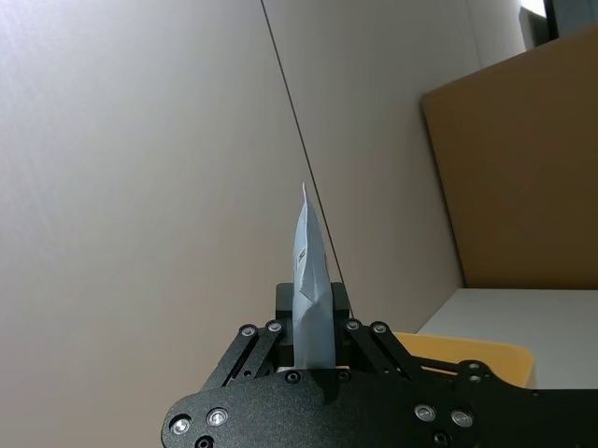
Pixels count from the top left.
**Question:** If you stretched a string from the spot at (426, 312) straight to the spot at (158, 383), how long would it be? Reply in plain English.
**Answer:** Best guess: 24.7 inches.

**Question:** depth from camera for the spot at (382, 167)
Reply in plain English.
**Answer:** Approximately 30.9 inches.

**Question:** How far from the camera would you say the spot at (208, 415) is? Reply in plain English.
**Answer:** Estimated at 4.9 inches.

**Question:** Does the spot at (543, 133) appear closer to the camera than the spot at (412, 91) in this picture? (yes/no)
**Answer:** yes

